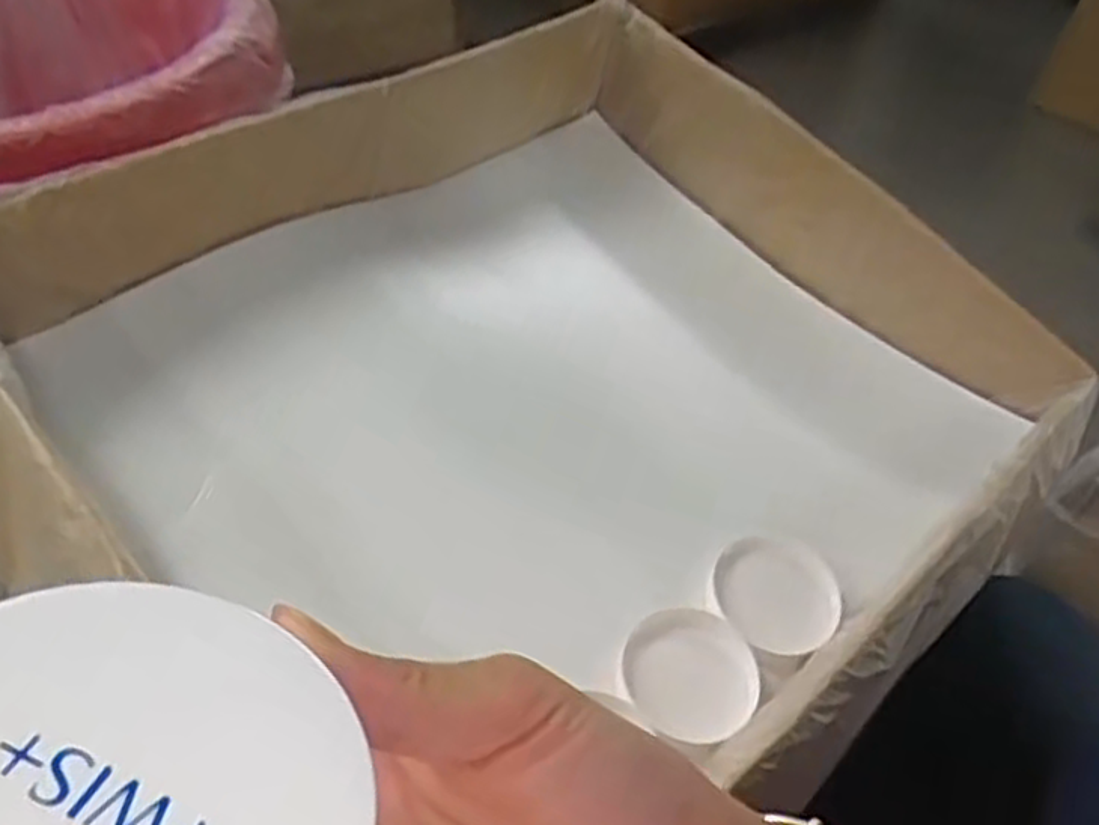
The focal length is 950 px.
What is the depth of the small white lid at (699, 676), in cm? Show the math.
Endpoints: (621, 677), (759, 677)
True size ~ 7.6 cm
Apparent size = 759 - 621 = 138 px
Depth = focal length * true size / apparent size = 950 * 7.6 / 138 = 52.3 cm
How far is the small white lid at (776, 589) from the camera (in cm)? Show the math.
Endpoints: (710, 595), (841, 595)
True size ~ 7.9 cm
Apparent size = 841 - 710 = 131 px
Depth = focal length * true size / apparent size = 950 * 7.9 / 131 = 57.3 cm
